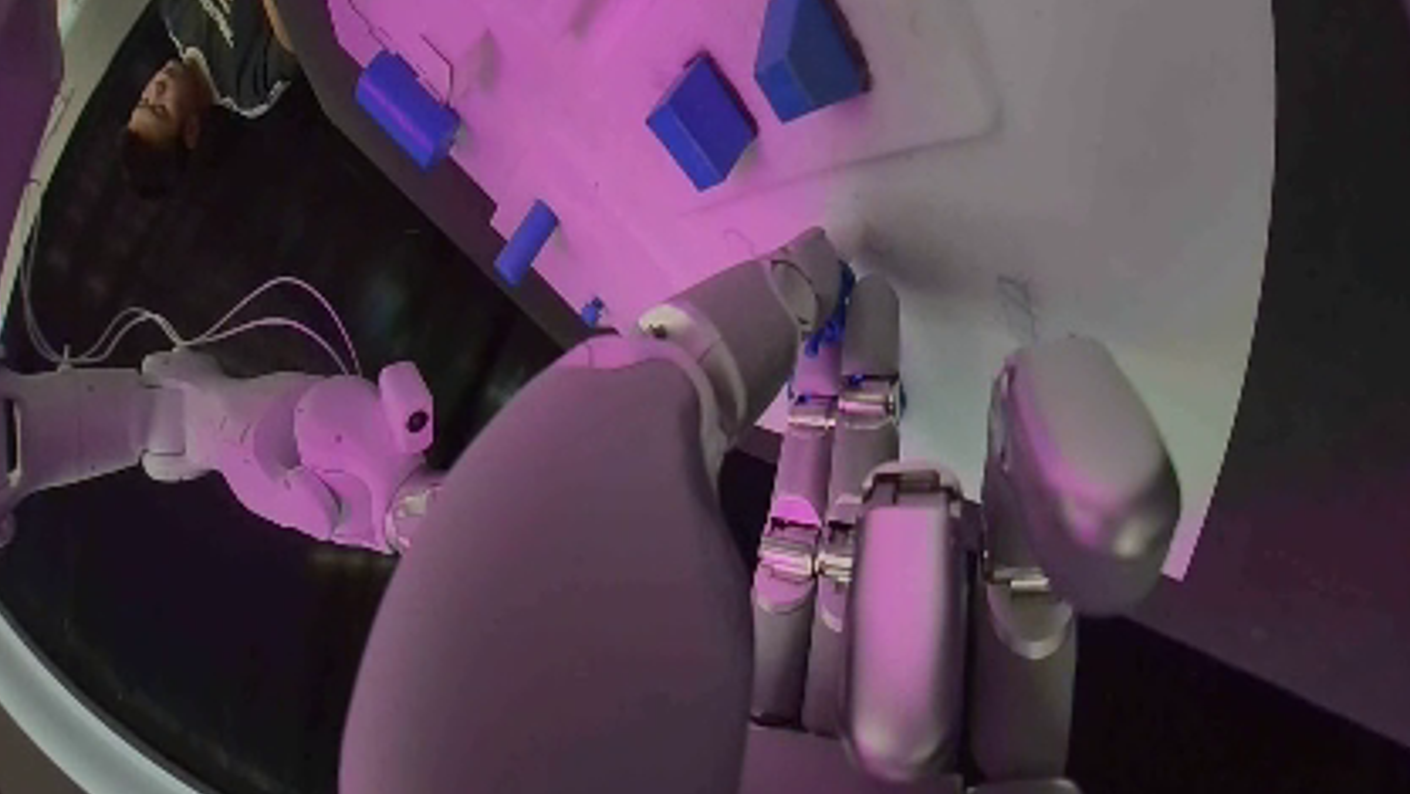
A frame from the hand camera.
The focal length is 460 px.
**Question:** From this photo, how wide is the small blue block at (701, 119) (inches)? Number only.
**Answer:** 0.8

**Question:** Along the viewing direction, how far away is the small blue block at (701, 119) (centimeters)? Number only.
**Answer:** 10.0

